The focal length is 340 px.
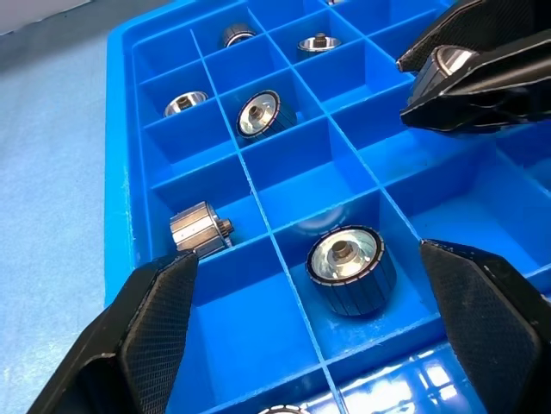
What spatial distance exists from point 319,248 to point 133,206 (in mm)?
88

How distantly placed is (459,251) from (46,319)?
22.5 cm

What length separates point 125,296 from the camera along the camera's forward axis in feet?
0.24

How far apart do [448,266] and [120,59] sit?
0.843 ft

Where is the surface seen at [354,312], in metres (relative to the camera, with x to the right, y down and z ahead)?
(0.034, 0.043, 0.143)

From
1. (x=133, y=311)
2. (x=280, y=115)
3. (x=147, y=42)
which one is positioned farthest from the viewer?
(x=147, y=42)

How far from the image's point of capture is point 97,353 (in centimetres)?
5.9

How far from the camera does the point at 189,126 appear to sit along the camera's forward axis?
22.4cm

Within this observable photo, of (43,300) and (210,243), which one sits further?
(43,300)

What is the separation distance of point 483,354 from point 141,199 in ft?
0.50

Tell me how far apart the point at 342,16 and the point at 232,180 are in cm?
14.7

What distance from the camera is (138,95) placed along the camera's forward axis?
235 millimetres

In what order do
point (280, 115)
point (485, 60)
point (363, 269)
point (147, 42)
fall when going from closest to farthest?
point (485, 60) → point (363, 269) → point (280, 115) → point (147, 42)

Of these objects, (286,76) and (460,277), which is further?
(286,76)

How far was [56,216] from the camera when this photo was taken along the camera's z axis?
10.04 inches

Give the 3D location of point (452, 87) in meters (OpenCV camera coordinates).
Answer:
(0.059, -0.041, 0.111)

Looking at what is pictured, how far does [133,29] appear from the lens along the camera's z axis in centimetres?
27.1

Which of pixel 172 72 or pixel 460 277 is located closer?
pixel 460 277

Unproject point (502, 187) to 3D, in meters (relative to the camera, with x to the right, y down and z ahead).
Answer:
(0.102, -0.011, 0.150)

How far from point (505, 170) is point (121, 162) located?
0.594 ft

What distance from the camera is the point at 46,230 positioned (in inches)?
9.78

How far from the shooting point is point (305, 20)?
0.825ft

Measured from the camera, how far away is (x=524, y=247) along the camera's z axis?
15.0cm
